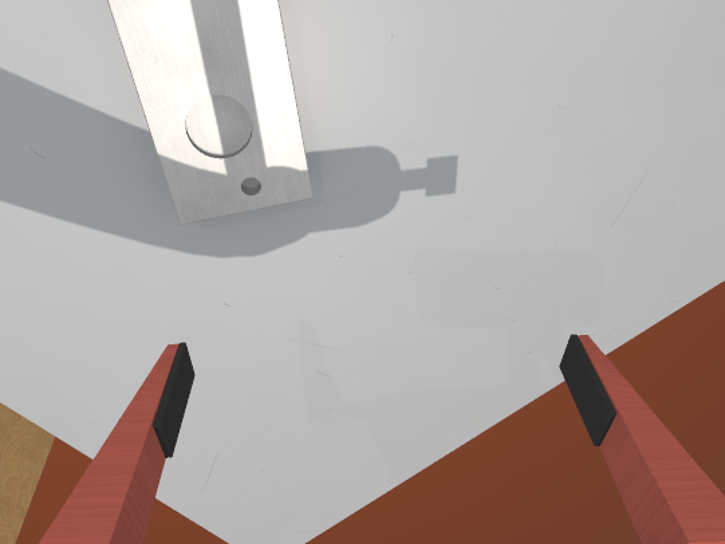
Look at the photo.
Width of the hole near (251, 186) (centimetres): 0.8 centimetres
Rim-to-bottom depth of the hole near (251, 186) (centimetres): 0.9 centimetres
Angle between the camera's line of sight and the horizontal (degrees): 55°
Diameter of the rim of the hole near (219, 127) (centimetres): 2.5 centimetres
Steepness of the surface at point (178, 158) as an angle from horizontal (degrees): 0°
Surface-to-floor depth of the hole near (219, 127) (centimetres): 0.4 centimetres
